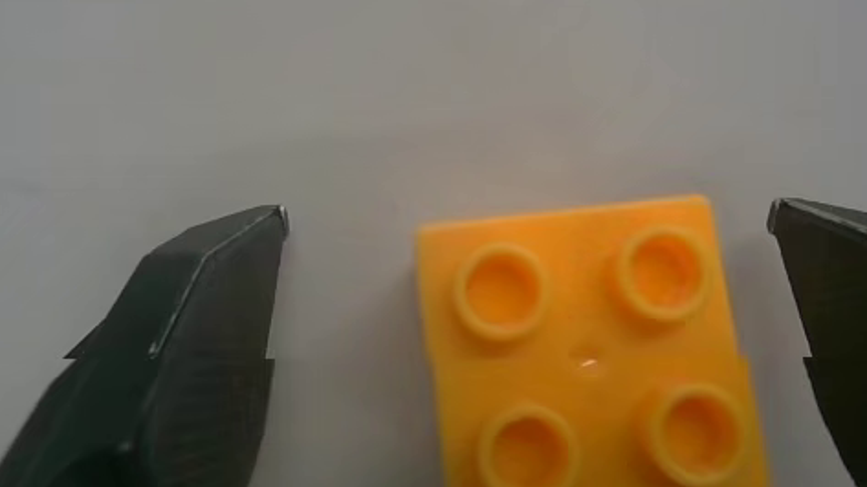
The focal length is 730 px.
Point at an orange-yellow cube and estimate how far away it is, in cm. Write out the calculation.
Position in the image: (594, 387)
Endpoints: (435, 385), (736, 343)
Apparent size = √((736 − 435)² + (385 − 343)²) = 304 px
Physical size ≈ 3.5 cm
Depth = focal length × physical size / apparent size = 730 × 3.5 / 304 = 8.4 cm
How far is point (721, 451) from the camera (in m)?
0.08
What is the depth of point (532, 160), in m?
0.11
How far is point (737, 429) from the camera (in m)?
0.08
